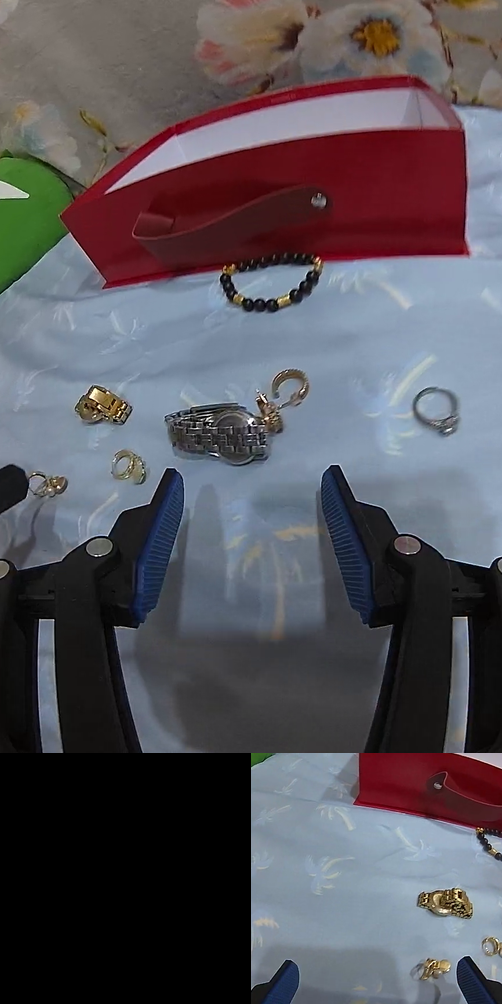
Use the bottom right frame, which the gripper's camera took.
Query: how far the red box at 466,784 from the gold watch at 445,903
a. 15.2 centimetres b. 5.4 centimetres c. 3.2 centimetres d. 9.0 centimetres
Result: a
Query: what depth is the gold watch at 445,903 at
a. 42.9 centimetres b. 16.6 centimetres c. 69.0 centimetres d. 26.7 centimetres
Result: b
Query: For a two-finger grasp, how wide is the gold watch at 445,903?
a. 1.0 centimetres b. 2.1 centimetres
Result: b
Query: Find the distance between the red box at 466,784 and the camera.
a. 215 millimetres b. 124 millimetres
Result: a
